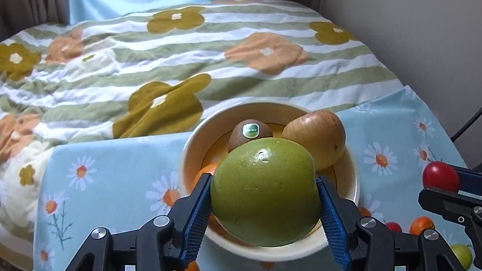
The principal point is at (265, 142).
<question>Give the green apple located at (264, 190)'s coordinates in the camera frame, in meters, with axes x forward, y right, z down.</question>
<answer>[0.083, -0.001, 0.026]</answer>
